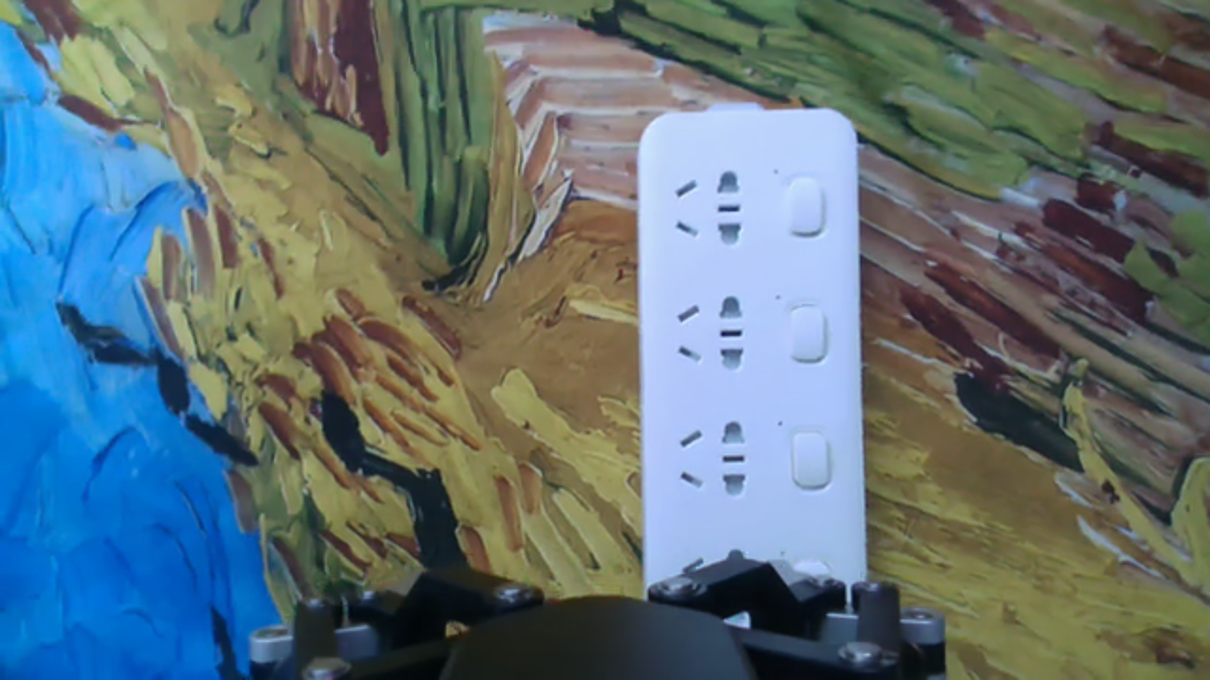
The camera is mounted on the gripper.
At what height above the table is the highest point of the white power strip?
Its top is 1.1 inches up.
